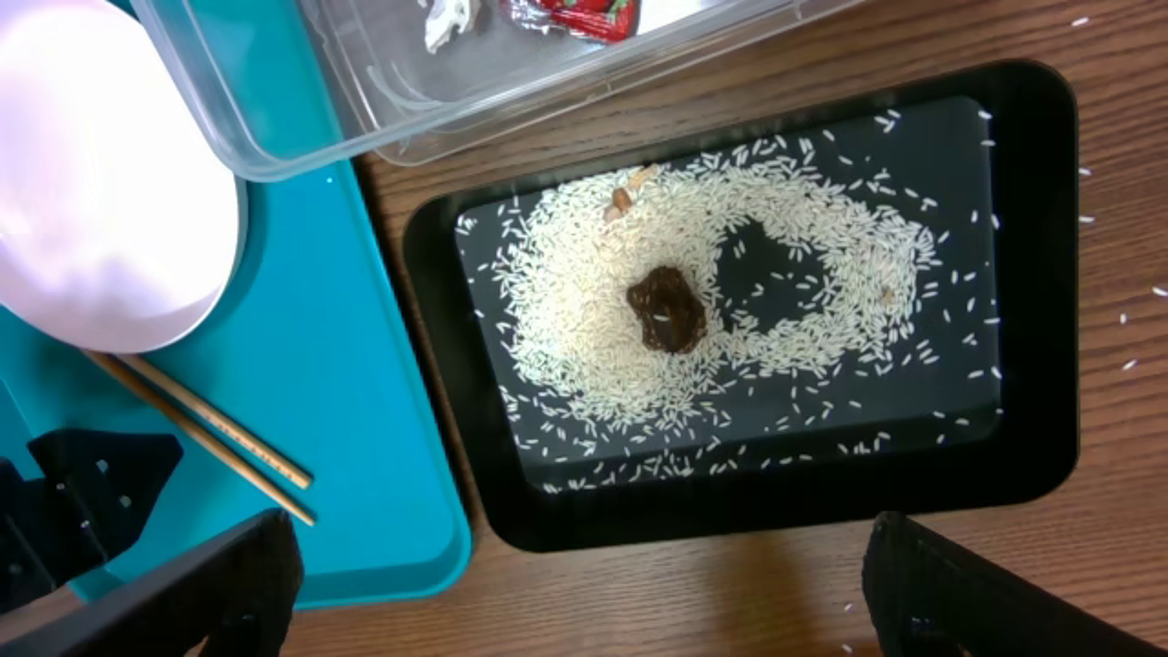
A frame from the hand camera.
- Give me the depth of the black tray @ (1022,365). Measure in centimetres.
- It's 27.1 centimetres away.
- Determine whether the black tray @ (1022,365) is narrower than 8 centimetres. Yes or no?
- no
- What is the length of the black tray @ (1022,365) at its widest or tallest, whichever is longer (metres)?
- Best guess, 0.287 metres.
